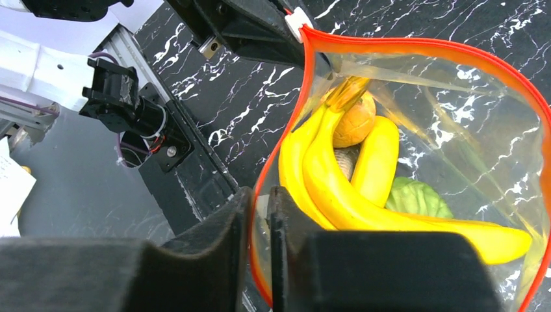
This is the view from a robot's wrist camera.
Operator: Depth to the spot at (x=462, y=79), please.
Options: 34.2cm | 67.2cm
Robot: 34.2cm
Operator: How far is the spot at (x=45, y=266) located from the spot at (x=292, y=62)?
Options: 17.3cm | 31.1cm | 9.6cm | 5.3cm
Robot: 17.3cm
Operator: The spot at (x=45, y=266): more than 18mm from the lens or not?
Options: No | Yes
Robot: Yes
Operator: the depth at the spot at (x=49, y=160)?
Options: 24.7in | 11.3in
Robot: 24.7in
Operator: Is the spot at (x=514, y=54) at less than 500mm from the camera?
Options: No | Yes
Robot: Yes
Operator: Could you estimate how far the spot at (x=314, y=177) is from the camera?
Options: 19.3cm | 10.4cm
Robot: 19.3cm
